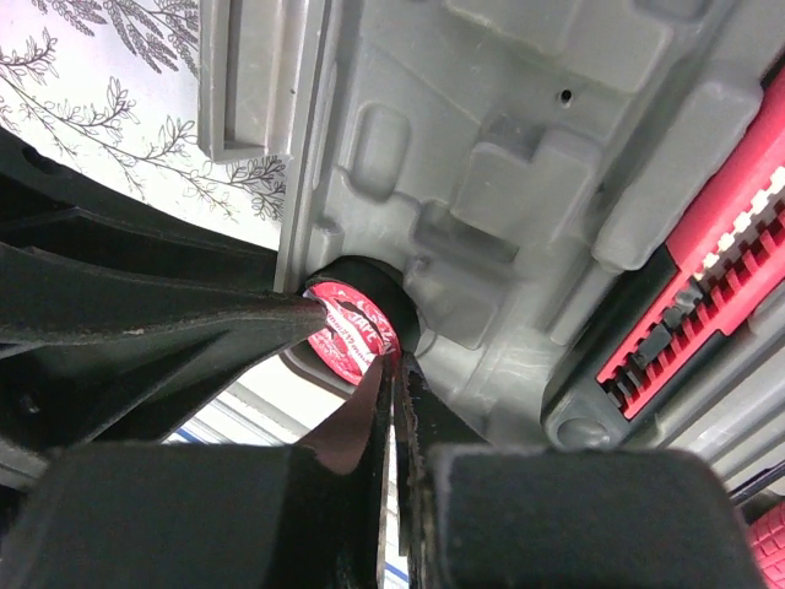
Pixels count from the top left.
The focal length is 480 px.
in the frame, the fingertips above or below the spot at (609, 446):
Above.
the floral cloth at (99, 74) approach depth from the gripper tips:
62 mm.
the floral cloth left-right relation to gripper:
Left.
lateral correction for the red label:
Left.
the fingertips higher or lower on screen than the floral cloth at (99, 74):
Lower.
